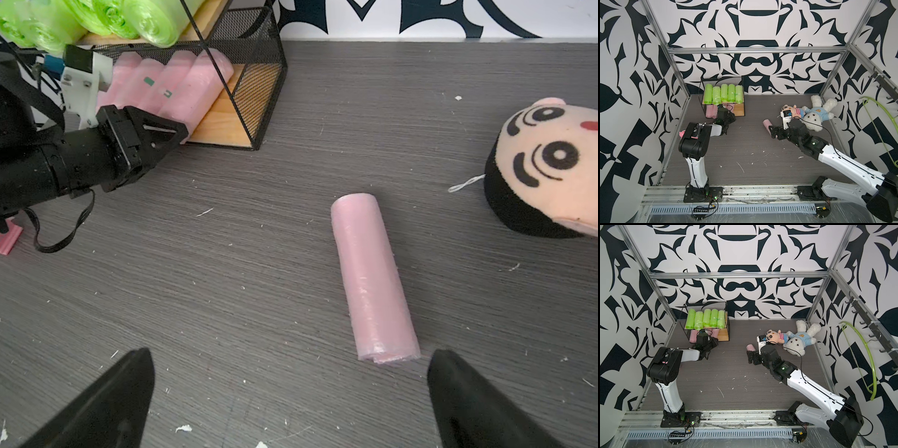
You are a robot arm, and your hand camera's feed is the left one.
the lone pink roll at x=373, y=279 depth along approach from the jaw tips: 142 mm
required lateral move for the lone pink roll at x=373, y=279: right
